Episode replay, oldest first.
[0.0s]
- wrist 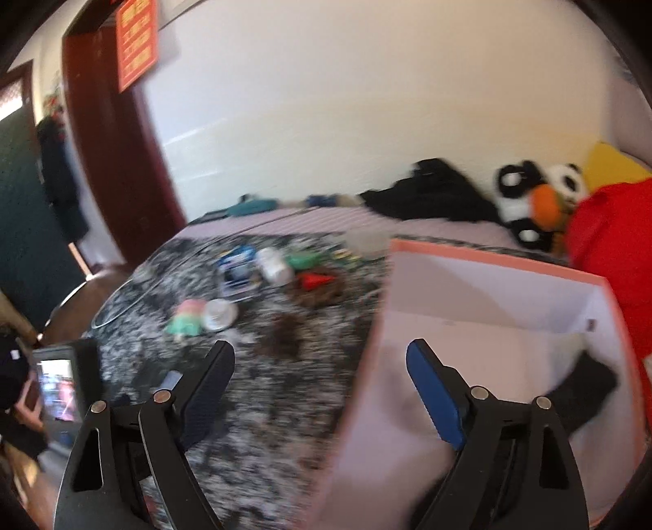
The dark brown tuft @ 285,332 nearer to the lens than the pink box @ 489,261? Nope
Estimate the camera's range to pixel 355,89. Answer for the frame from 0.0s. 0.525 metres
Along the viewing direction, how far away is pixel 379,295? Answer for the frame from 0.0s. 0.398 metres
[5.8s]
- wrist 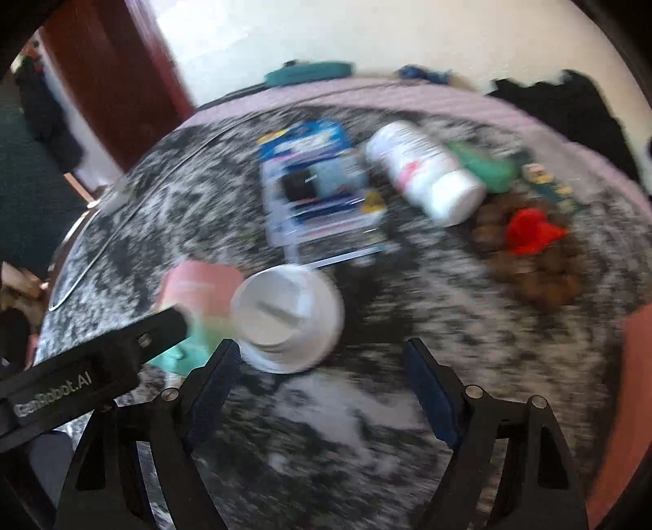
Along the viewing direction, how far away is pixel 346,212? 0.168 metres
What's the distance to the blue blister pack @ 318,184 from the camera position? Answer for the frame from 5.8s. 0.167 metres
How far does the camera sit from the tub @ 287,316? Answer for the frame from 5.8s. 0.118 metres
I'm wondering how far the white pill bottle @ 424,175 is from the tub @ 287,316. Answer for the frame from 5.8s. 0.122 metres
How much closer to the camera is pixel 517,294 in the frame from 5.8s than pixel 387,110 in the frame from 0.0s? 0.426 metres
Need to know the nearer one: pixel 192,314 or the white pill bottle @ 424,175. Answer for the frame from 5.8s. Pixel 192,314
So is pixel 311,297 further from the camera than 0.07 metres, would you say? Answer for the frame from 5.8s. Yep
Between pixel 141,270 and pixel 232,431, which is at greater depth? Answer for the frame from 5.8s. Pixel 141,270
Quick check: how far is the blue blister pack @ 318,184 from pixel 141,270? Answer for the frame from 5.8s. 0.167 metres
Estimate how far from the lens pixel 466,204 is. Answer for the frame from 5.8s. 0.139 metres
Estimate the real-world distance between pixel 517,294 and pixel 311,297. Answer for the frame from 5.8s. 0.123 metres
